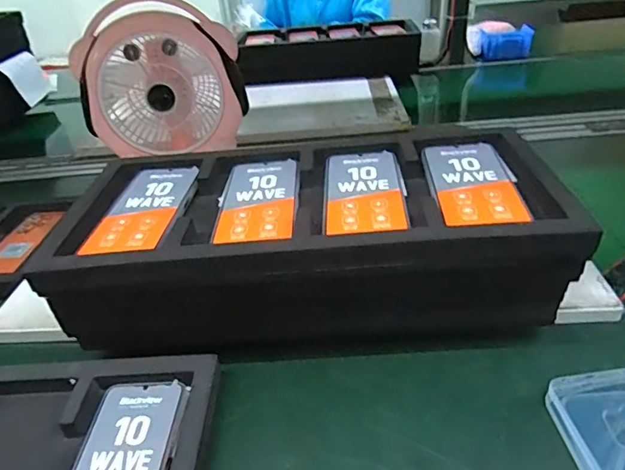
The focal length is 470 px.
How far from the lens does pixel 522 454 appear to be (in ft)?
1.263

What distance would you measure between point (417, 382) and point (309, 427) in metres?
0.110

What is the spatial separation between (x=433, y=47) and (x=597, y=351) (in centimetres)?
103.4

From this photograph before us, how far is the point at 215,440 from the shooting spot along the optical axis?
421 mm

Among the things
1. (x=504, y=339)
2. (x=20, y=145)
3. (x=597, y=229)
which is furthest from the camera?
(x=20, y=145)

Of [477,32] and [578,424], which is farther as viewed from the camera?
[477,32]

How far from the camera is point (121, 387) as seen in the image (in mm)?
457

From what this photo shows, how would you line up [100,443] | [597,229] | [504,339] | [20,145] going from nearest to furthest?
1. [597,229]
2. [100,443]
3. [504,339]
4. [20,145]

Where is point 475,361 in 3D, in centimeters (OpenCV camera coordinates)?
(15.8, 12.3, 46.1)

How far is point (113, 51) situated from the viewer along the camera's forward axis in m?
0.713

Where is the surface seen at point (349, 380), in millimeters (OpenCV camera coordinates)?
(37, 143, 464)

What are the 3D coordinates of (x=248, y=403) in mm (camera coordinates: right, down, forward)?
(-62, 160, 453)

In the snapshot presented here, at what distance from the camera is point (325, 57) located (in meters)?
1.241

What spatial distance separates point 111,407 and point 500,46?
1285mm

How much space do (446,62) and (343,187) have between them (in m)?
0.947

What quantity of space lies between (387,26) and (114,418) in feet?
3.837

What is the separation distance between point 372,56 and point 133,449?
107.5cm

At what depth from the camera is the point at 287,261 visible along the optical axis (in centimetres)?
40.0

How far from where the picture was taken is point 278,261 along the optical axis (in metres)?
0.400

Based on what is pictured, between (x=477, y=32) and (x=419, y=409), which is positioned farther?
(x=477, y=32)

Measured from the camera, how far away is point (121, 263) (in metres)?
0.402

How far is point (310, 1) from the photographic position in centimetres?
157.0

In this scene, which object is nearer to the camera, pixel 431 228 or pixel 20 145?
pixel 431 228
